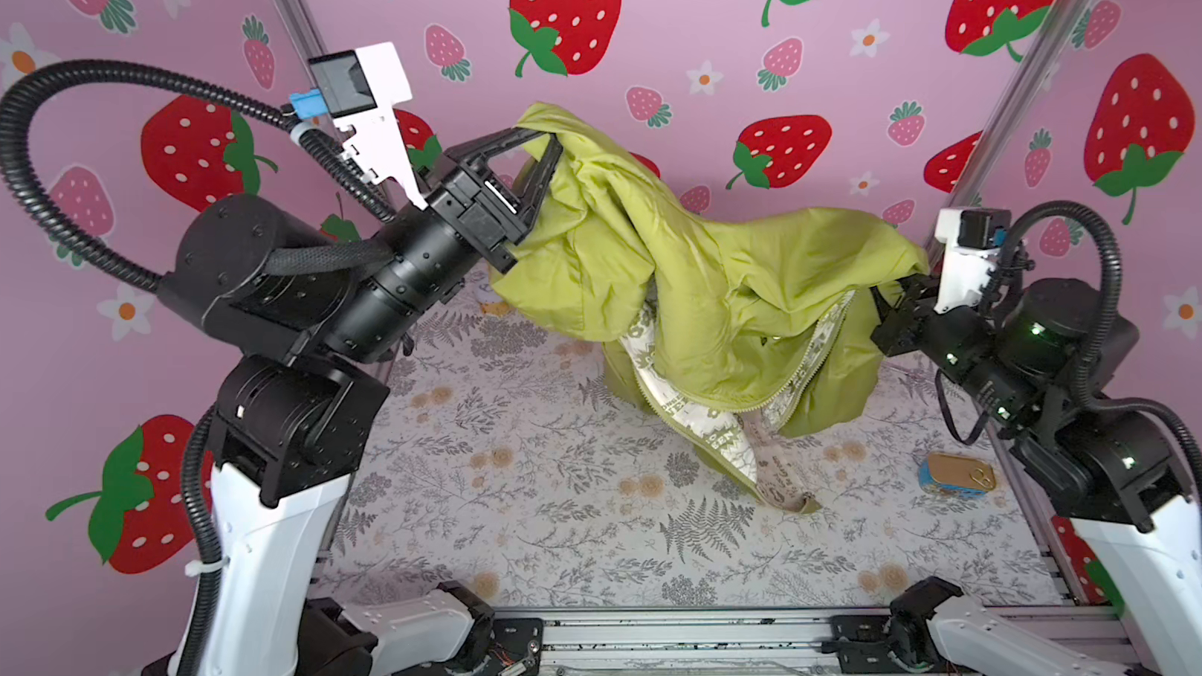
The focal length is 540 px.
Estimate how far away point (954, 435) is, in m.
0.504
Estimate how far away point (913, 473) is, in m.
0.926
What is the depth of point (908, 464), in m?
0.932
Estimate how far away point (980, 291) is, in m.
0.469
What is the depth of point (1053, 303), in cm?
38.7
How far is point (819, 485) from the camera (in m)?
0.910
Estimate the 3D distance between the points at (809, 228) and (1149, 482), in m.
0.344
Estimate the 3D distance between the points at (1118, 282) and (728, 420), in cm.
39.0
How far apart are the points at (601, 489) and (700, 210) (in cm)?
61.9
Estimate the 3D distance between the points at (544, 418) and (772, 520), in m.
0.430
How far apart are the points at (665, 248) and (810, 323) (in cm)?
23.6
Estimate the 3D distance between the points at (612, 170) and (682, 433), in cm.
35.3
